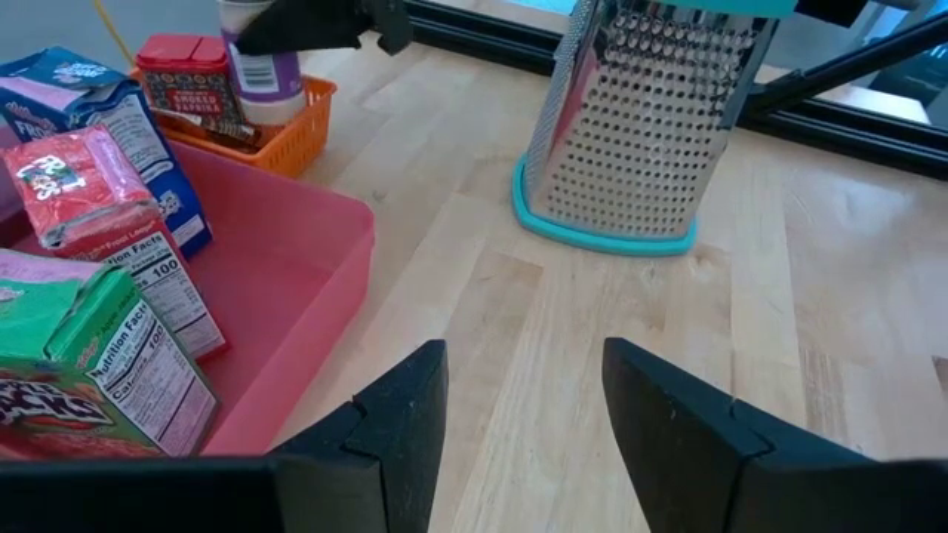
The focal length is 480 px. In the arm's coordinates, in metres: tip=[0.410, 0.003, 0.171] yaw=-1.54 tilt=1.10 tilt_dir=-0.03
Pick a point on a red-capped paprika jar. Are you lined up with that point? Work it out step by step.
Red-capped paprika jar: at (194, 86)
Where the gripper would land, going straight down: below the picture
Offset right in the picture ≈ -0.211 m
Offset up in the picture ≈ 0.281 m
Picture right, in the arm's axes = (cos(yaw), sin(yaw)) = (cos(-1.54), sin(-1.54)) = (0.031, -1.000)
Picture up, in the arm's axes = (-sin(yaw), cos(yaw)) = (1.000, 0.031)
Move = offset right × picture right + offset up × picture up = -0.211 × (0.031, -1.000) + 0.281 × (1.000, 0.031) = (0.274, 0.220) m
New position = tip + move = (0.410, 0.003) + (0.274, 0.220) = (0.684, 0.223) m
Distance to move = √(0.274² + 0.220²) = 0.351 m
Lined up (within 0.02 m)? 0.351 ≥ 0.02, so no
